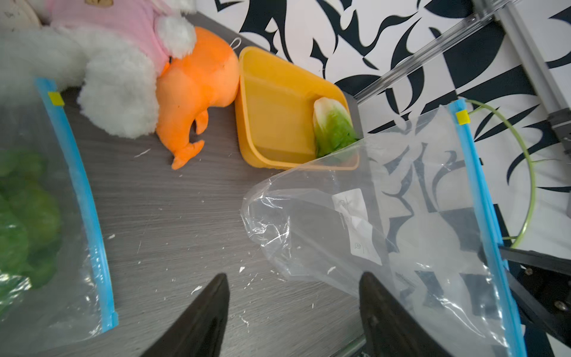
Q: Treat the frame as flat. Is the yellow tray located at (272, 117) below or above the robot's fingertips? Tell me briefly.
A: The yellow tray located at (272, 117) appears above the robot's fingertips in the frame.
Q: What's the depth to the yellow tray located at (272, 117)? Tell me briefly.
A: 19.4 inches or so.
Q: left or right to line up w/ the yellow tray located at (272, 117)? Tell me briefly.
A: My answer: left.
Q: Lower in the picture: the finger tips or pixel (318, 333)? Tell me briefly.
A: In the picture, pixel (318, 333) appears lower than the finger tips.
